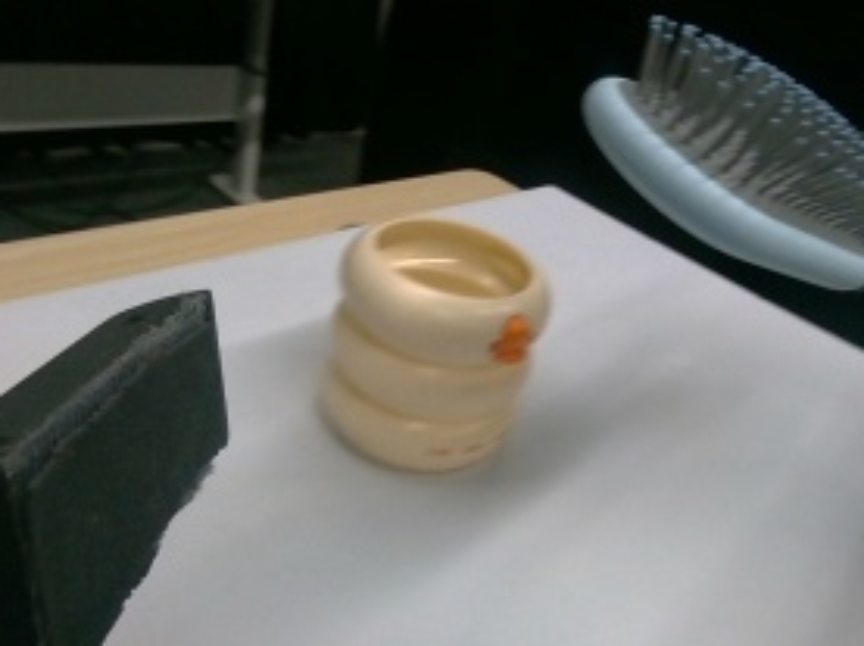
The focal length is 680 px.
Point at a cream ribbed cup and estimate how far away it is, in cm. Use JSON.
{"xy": [435, 344], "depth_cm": 29.2}
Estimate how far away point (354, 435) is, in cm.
32.8
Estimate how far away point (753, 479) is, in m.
0.399
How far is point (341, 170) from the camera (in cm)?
230.3
